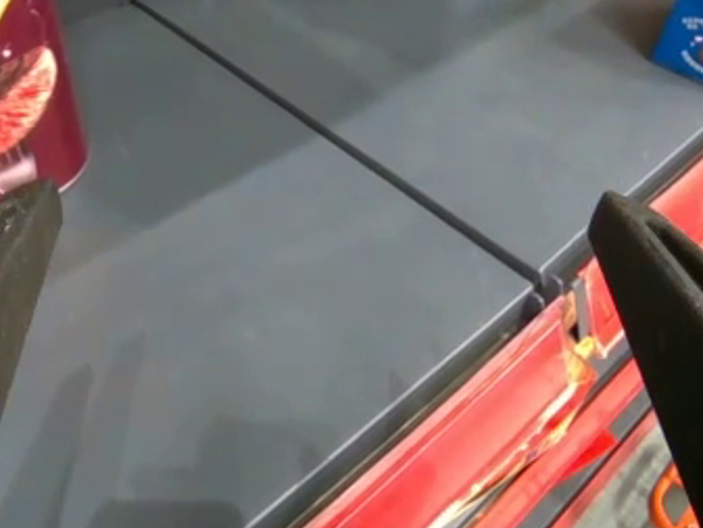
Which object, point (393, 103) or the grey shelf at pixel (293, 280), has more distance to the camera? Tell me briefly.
Point (393, 103), I'd say.
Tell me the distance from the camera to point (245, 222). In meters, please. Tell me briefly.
Maybe 0.236 m.
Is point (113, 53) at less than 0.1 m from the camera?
no
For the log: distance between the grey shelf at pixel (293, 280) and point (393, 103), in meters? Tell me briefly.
Approximately 0.107 m.
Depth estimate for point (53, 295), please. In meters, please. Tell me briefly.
Depth: 0.211 m.
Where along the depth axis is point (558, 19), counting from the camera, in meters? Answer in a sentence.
That's 0.346 m.
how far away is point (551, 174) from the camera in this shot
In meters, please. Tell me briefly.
0.267 m from the camera.
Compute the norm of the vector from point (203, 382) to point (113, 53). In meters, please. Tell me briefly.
Looks like 0.183 m.
